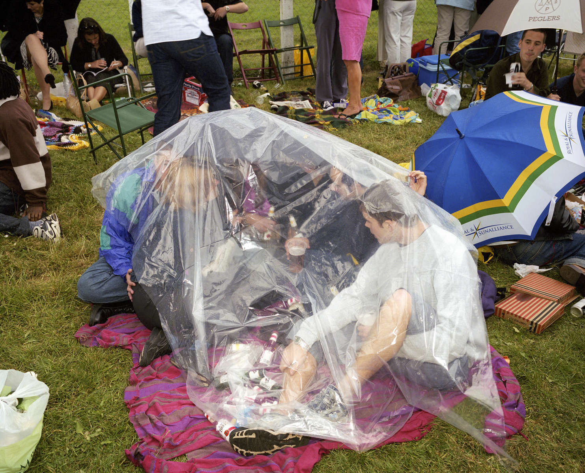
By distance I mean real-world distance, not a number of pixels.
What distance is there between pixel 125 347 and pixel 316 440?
115 centimetres

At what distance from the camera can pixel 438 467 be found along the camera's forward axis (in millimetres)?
1991

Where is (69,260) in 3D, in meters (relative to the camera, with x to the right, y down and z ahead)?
(-1.51, 0.16, 3.28)

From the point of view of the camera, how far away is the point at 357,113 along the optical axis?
5.65 metres

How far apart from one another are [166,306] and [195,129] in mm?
911

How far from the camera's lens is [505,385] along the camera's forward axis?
2264 mm

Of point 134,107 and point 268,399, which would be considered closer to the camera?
point 268,399

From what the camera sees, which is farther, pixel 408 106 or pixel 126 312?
pixel 408 106

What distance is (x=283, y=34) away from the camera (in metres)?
7.09

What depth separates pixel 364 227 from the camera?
7.70ft

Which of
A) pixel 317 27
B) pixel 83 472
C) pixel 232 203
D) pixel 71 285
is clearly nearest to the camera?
pixel 83 472

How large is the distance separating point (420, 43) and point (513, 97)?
4.95 meters

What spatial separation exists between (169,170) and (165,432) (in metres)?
1.23

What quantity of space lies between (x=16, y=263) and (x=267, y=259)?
73.5 inches

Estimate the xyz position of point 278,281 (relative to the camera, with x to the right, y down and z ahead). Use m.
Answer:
(-0.07, 0.22, 2.38)

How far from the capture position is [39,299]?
9.57 ft

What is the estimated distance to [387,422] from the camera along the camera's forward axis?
2080 millimetres

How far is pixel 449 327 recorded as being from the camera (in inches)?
78.7

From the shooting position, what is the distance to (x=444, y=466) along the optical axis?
1.99 metres

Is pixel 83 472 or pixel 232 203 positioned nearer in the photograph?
pixel 83 472

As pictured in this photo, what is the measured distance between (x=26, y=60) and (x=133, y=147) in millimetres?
2499

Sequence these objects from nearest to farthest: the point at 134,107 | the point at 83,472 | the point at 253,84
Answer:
the point at 83,472
the point at 134,107
the point at 253,84

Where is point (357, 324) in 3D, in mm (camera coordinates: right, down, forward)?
(286, 385, 2131)
